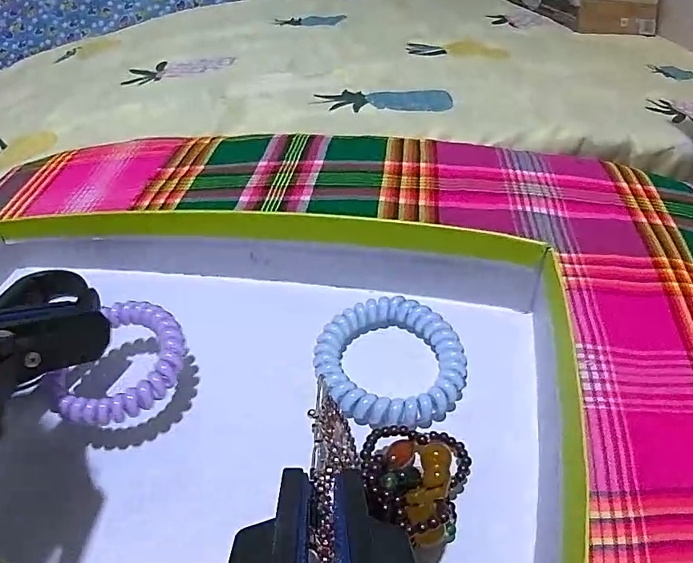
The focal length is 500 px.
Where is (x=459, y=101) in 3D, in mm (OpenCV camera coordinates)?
(138, -223, 568)

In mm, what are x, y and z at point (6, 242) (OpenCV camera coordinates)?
(-187, -29, 228)

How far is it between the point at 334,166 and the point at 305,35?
0.735 meters

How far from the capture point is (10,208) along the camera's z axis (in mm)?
297

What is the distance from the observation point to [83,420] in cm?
14.6

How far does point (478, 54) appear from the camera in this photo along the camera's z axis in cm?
75.7

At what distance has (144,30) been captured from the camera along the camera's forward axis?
3.431ft

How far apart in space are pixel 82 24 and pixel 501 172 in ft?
4.197

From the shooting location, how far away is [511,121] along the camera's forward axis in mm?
520

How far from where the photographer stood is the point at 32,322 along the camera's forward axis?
5.28 inches

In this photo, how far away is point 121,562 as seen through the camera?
118mm

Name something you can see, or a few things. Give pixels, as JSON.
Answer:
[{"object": "pale blue coil bracelet", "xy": [390, 362]}, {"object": "dark beaded bracelet", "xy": [420, 473]}]

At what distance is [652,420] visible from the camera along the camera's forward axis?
0.492ft

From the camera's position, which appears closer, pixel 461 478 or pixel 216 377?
pixel 461 478

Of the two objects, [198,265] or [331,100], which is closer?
[198,265]

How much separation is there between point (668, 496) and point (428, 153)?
22.9 cm
